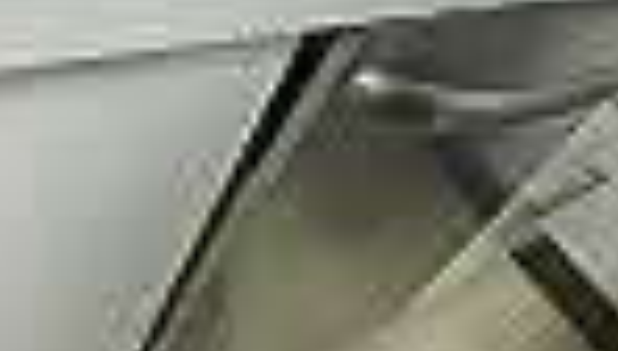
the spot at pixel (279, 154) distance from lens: 495 millimetres.
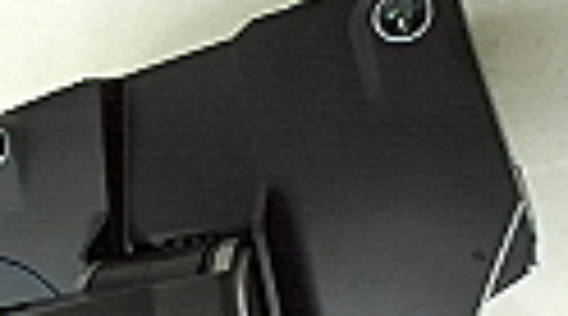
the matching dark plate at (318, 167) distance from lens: 415 millimetres.
